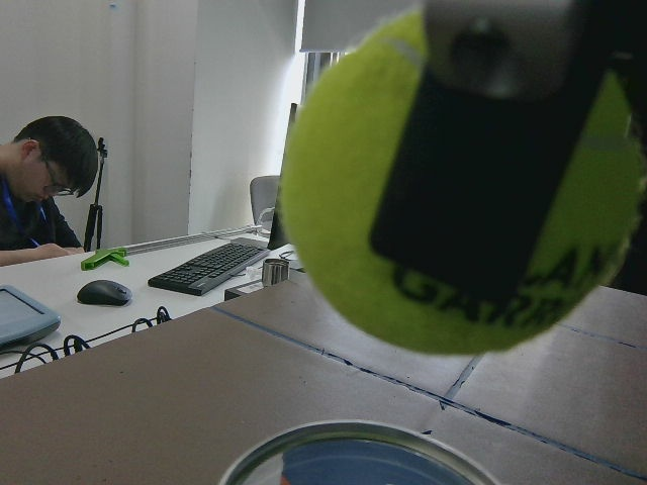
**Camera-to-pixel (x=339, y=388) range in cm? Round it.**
57

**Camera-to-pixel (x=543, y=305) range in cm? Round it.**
10

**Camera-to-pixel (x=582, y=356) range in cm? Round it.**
74

